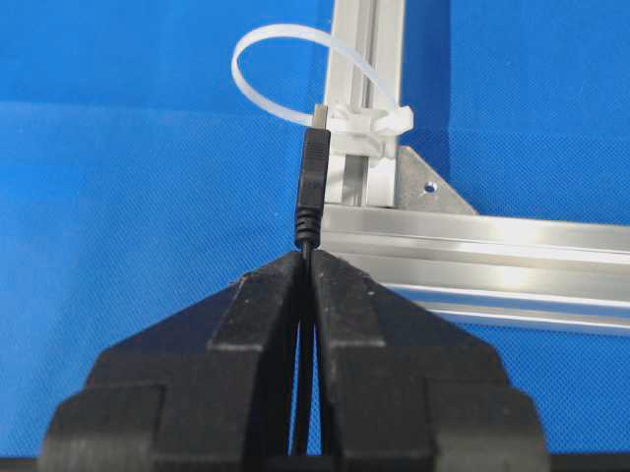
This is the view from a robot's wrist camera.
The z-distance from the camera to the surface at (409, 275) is 20.7cm.
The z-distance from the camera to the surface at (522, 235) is 21.2cm.
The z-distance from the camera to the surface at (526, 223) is 21.3cm.
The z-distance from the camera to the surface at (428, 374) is 7.6cm.
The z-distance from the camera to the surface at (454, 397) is 7.1cm.
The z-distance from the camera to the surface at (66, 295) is 23.6cm.
